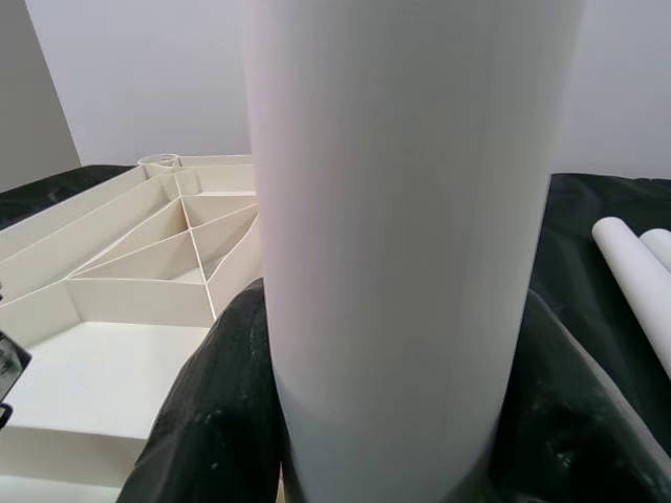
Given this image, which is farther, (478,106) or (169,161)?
(169,161)

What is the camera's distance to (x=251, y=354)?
0.061 m

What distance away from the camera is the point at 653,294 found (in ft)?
0.776

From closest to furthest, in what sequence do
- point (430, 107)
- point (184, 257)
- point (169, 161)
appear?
point (430, 107), point (184, 257), point (169, 161)

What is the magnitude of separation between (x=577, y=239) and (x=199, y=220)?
343 mm

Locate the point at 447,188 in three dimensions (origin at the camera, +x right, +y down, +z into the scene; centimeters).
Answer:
(1.4, -0.8, 5.1)

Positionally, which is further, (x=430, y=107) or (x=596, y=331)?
(x=596, y=331)

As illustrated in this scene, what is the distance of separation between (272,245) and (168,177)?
494 millimetres

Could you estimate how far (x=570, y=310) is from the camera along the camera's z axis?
0.271 m

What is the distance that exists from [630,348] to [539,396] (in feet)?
0.774

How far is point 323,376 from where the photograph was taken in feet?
0.180

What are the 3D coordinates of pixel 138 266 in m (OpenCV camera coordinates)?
(-0.145, 0.013, 0.307)

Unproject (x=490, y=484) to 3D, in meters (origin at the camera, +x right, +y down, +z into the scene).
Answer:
(0.024, 0.036, 0.064)

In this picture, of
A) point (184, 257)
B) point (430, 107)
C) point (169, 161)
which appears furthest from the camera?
point (169, 161)

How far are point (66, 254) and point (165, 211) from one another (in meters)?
0.089

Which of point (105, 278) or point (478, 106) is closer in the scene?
point (478, 106)

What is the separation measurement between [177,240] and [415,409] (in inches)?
12.05

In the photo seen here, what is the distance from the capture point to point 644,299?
24.0 cm

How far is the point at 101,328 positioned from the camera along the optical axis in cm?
28.9

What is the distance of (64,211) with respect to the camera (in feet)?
1.368

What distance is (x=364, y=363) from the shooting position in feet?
0.173

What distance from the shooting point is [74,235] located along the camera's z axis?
37.2cm
